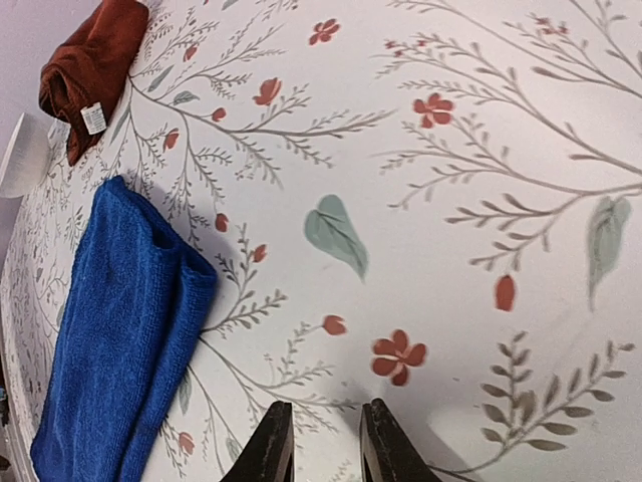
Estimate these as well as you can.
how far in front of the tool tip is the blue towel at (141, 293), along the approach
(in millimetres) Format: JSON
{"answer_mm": 57}
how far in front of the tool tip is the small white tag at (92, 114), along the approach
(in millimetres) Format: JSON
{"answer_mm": 192}
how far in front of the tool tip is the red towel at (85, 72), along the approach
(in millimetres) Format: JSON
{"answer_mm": 208}
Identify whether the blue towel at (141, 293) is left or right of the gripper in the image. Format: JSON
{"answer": "left"}
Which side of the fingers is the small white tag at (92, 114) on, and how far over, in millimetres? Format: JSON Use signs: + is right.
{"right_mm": -195}
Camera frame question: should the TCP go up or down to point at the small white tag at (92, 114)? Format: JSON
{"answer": "up"}
